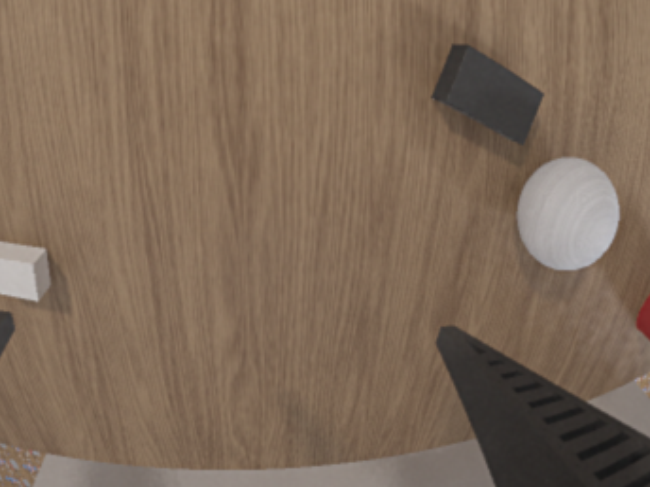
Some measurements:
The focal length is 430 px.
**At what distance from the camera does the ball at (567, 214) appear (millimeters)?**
Depth: 189 mm.

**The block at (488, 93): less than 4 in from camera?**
no

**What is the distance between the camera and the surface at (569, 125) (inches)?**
I'd estimate 8.9 in.

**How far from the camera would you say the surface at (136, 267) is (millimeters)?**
The surface at (136, 267) sits about 212 mm away.

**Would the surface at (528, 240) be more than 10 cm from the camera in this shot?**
yes

